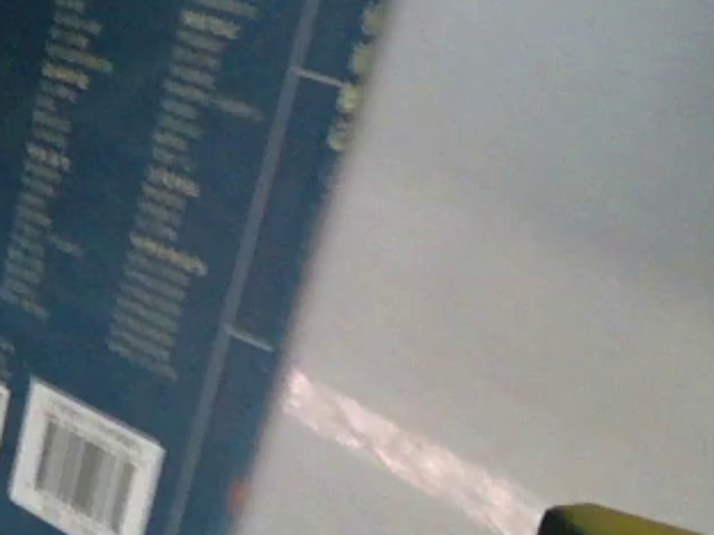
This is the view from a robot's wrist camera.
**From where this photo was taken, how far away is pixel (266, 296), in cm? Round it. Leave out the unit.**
17

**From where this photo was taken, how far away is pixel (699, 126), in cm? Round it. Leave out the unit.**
14

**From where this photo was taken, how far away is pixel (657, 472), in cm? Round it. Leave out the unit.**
15

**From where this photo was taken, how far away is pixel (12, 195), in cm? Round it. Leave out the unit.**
18

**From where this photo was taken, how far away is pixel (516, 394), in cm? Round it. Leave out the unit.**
16

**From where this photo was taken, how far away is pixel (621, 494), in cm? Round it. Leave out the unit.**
15

